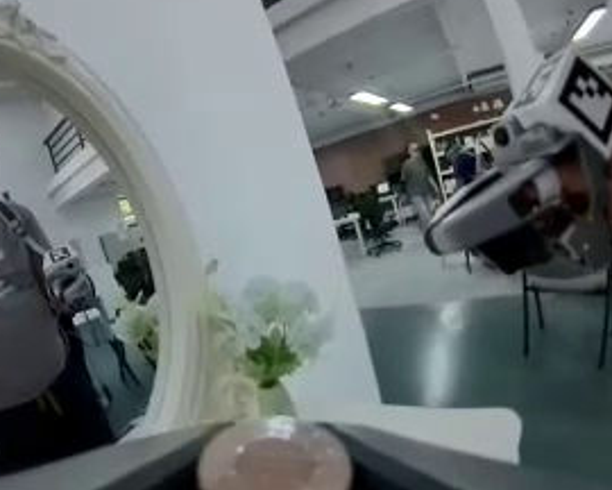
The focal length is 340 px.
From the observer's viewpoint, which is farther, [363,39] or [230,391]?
[363,39]

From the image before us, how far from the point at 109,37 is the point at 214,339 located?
0.489m

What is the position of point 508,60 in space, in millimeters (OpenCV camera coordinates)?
(1395, -1244, 2052)

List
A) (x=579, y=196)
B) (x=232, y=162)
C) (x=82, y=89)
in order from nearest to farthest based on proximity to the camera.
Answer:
1. (x=579, y=196)
2. (x=82, y=89)
3. (x=232, y=162)

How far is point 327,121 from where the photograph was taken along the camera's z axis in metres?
4.516

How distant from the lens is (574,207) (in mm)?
257

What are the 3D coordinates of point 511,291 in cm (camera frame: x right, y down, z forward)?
(178.8, 38.9, 280.2)

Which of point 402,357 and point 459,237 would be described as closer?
point 459,237

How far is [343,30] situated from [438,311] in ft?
8.037

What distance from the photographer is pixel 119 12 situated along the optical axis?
452mm

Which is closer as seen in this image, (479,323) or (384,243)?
(479,323)

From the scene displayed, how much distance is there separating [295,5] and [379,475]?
124.90 inches

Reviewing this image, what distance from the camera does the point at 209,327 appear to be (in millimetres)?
474

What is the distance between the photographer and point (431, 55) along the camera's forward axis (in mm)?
3770

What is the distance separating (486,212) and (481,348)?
2308mm

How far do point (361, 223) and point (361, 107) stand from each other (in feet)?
5.336

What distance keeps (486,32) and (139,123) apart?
3.968 meters

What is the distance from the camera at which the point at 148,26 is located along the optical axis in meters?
0.509

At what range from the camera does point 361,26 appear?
2.502m

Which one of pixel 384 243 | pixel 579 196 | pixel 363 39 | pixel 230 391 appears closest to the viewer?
pixel 579 196

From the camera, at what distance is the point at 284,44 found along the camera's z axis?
275.2 cm

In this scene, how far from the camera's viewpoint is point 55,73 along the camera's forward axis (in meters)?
0.340

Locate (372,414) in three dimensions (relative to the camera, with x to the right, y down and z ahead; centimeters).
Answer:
(13.9, 33.4, 64.1)
